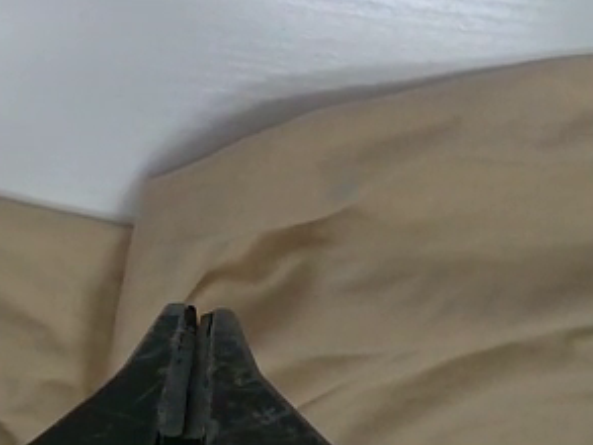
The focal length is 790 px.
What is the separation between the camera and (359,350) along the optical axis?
264mm

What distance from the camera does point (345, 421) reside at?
304 mm

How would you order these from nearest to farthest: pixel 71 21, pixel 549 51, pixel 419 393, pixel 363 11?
pixel 71 21 → pixel 363 11 → pixel 549 51 → pixel 419 393

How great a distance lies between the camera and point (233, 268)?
0.26 metres

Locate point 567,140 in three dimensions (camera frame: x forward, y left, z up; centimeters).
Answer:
(28.1, -9.3, 2.8)

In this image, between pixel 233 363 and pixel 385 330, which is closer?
pixel 233 363

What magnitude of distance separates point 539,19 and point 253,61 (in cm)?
9.5

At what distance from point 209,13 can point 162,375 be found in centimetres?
15.2

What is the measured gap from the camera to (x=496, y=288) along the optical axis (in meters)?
0.29

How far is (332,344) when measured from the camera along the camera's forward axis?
257 millimetres

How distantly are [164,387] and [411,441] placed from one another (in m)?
0.24

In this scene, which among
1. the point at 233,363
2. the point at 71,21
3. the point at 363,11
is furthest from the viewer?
the point at 363,11

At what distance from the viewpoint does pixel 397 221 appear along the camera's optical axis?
0.28 metres

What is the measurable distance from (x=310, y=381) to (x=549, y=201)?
107mm

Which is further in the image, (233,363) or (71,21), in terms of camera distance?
(71,21)

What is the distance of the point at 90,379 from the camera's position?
263 mm

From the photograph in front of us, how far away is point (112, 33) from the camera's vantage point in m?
0.23

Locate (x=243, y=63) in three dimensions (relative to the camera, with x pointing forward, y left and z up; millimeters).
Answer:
(239, 16, 48)

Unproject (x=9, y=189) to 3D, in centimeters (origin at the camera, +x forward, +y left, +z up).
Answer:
(23.3, 8.7, 1.0)

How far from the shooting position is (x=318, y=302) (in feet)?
0.83

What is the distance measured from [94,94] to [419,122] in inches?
4.09

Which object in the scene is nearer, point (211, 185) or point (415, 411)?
point (211, 185)

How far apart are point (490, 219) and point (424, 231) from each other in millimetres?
26
